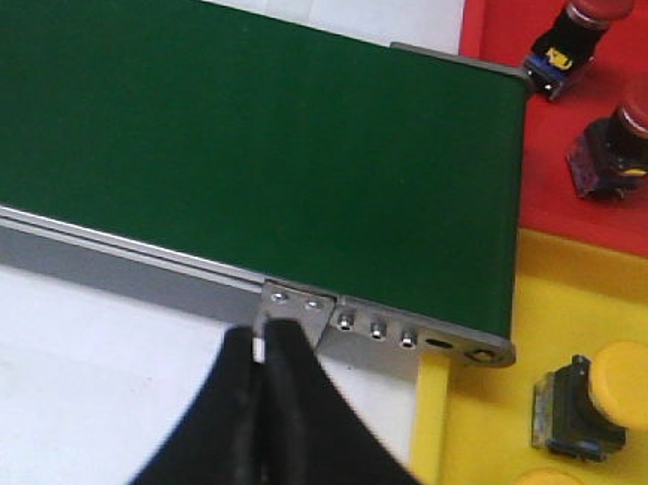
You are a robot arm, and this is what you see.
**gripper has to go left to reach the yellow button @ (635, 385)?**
No

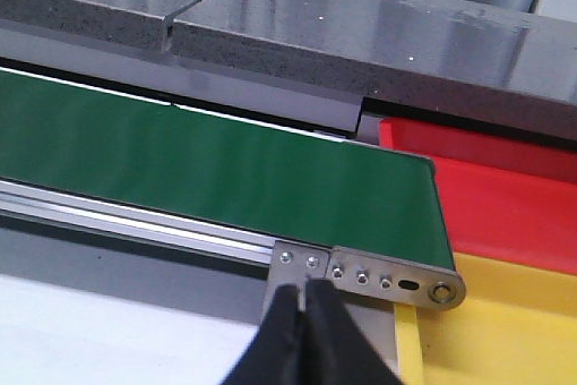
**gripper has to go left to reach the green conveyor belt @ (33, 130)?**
Yes

